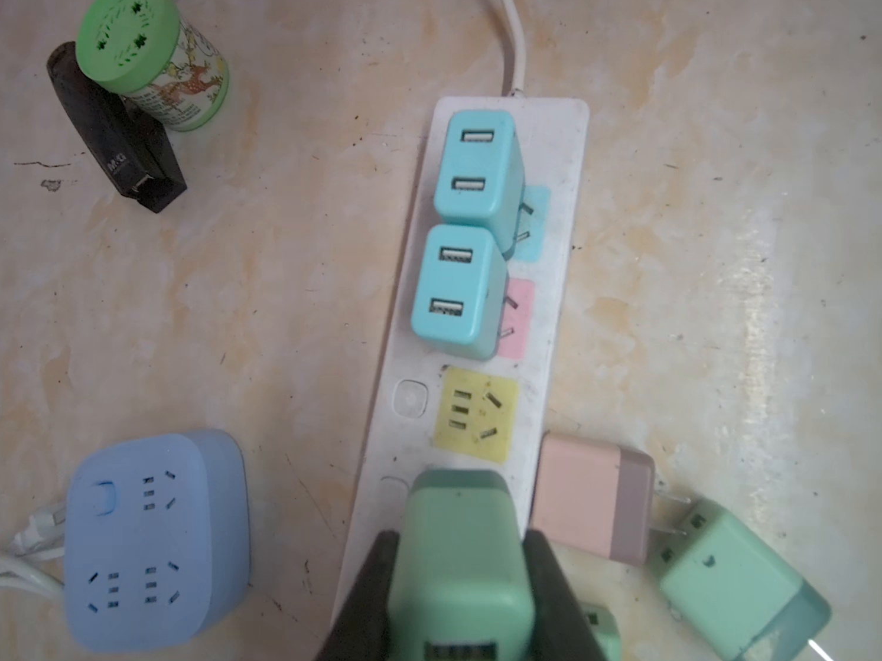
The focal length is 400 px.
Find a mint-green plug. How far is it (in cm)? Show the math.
Position in the image: (458, 567)
Edges: (391, 578), (529, 578)
Size in pixels = 529 - 391 = 138 px
Real size: about 2.5 cm
Depth = focal length * real size / size in pixels = 400 * 2.5 / 138 = 7.2 cm
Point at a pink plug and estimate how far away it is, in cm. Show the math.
Position in the image: (591, 507)
Edges: (535, 490), (651, 506)
Size in pixels = sqrt((651 - 535)^2 + (506 - 490)^2) = 117 px
Real size: about 4.5 cm
Depth = focal length * real size / size in pixels = 400 * 4.5 / 117 = 15.4 cm
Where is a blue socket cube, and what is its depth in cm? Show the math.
Position in the image: (155, 543)
Edges: (64, 544), (249, 538)
Size in pixels = sqrt((249 - 64)^2 + (544 - 538)^2) = 185 px
Real size: about 10.2 cm
Depth = focal length * real size / size in pixels = 400 * 10.2 / 185 = 22.1 cm
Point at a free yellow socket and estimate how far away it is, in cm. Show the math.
Position in the image: (477, 414)
Edges: (439, 409), (514, 422)
Size in pixels = sqrt((514 - 439)^2 + (422 - 409)^2) = 76 px
Real size: about 3.3 cm
Depth = focal length * real size / size in pixels = 400 * 3.3 / 76 = 17.4 cm
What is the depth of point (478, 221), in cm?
14.4
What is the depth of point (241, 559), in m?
0.215
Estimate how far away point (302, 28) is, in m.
0.274
